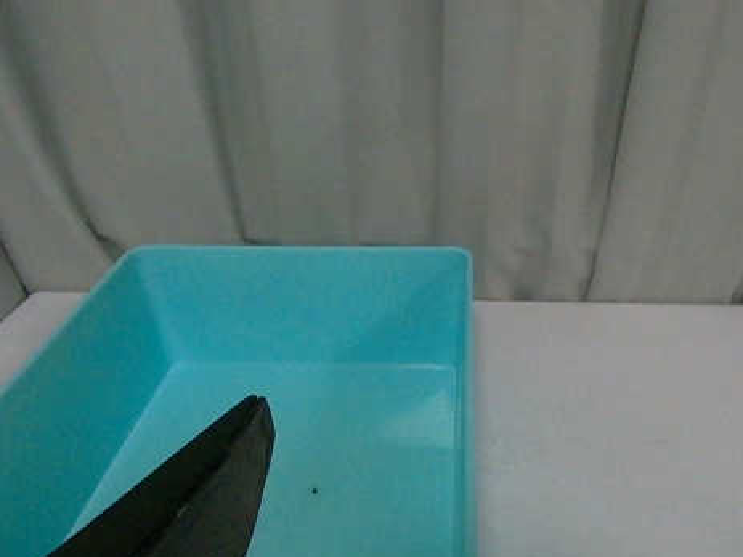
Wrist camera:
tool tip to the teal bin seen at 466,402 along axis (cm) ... 18.1
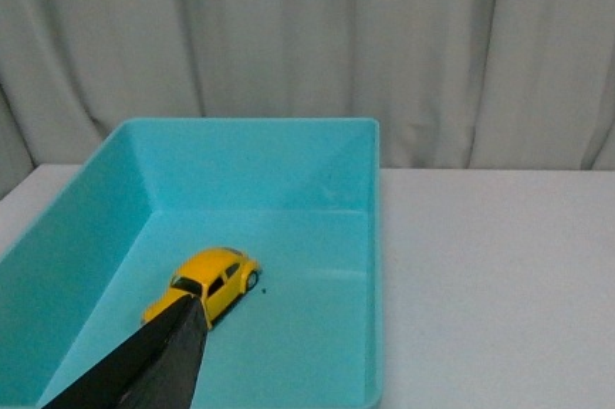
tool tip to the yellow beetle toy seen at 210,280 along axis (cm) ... 24.4
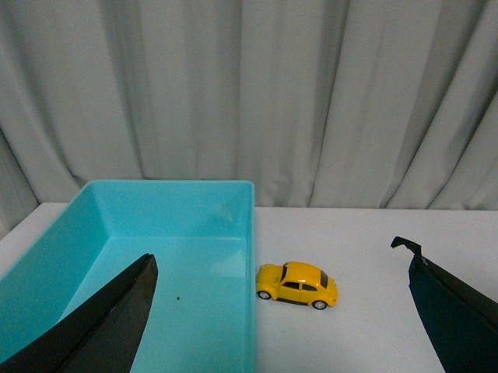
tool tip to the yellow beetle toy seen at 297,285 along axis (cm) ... 19.3
